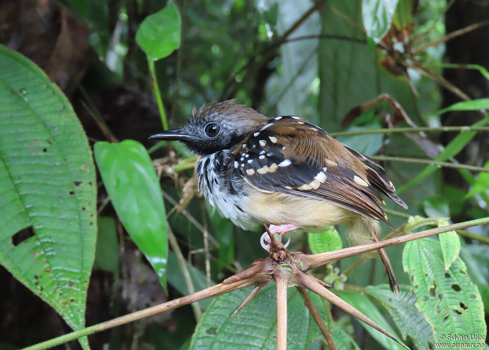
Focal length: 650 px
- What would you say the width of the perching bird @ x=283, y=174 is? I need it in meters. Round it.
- 0.05 m.
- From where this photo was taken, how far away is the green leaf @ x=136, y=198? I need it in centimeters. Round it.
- 23 cm.
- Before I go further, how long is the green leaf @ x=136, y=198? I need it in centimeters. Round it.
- 6 cm.
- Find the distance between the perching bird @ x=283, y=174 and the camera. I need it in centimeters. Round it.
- 25 cm.
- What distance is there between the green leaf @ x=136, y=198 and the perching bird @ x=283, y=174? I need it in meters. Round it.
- 0.06 m.
